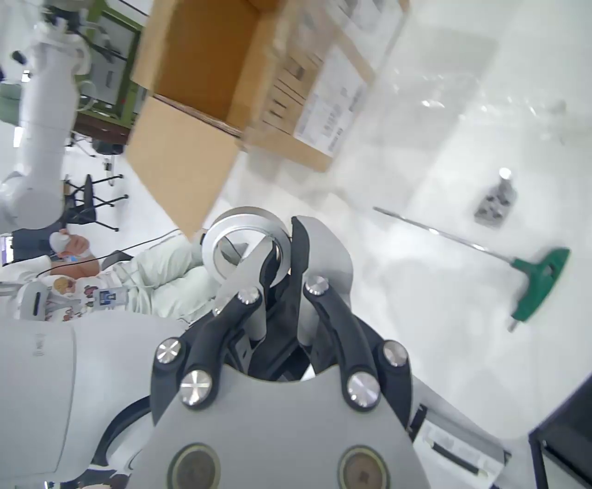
Q1. Judging from the image, how far is pixel (317, 356) from pixel (250, 197)? Measure in centimetres. Tell me briefly.
A1. The distance is about 39.9 cm.

Q2. what is distance of pixel (449, 297) to the camera
Measure in centimetres. Tell me briefly.
A2. 23.9 cm.

Q3. Where along the depth axis is pixel (317, 356), counting from the camera? Measure in centimetres. Tell me briefly.
A3. Pixel (317, 356) sits about 8.0 cm away.

Q4. Work out how far pixel (445, 366) is from the camera's viewpoint. Measure in centimetres. Tell me briefly.
A4. I'd estimate 24.0 cm.

Q5. Which of pixel (61, 332) or pixel (250, 197) is the shorter distance from the camera? Tell me briefly.
A5. Pixel (61, 332), it seems.

Q6. Depth-wise, which is further back, pixel (461, 414) or pixel (142, 70)? Tell me briefly.
A6. I'd go with pixel (142, 70).

Q7. If I drew a straight line from pixel (445, 366) to pixel (142, 70), how long would it be? Measure in centimetres. Tell me briefly.
A7. My estimate is 68.5 cm.

